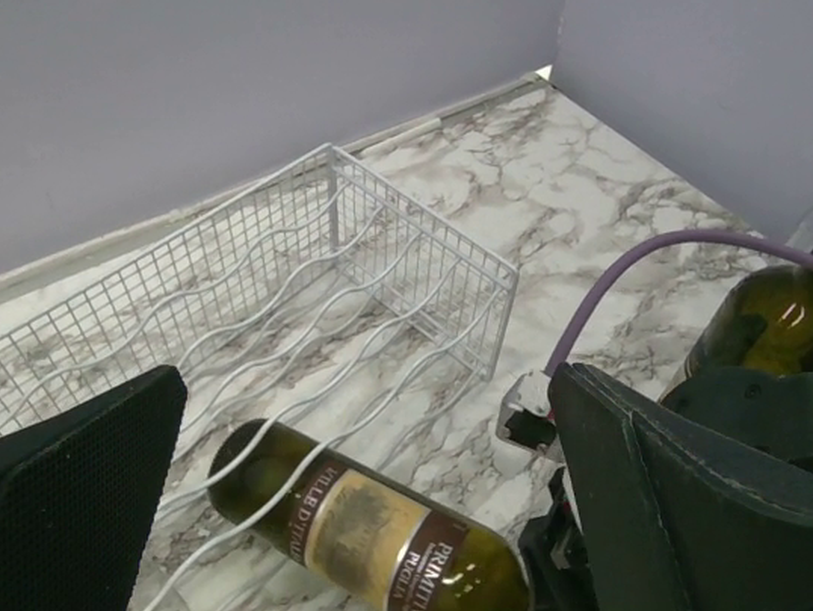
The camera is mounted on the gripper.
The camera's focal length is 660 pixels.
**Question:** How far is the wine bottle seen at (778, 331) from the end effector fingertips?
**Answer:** 0.322 m.

